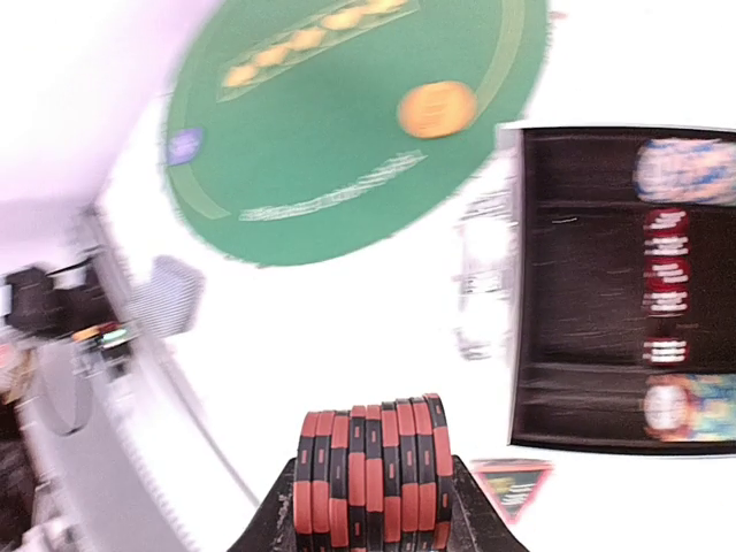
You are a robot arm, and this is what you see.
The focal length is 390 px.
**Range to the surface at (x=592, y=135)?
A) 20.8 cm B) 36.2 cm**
A

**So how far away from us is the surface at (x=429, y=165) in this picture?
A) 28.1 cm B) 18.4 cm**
A

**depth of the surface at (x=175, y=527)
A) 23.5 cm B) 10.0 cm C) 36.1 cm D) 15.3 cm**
C

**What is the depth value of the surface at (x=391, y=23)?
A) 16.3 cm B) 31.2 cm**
B

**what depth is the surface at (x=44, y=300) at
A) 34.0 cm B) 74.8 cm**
A

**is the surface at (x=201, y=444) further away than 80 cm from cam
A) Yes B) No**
B

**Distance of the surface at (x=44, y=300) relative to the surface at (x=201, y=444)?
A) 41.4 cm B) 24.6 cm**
B

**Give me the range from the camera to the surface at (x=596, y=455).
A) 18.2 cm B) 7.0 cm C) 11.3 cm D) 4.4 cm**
A

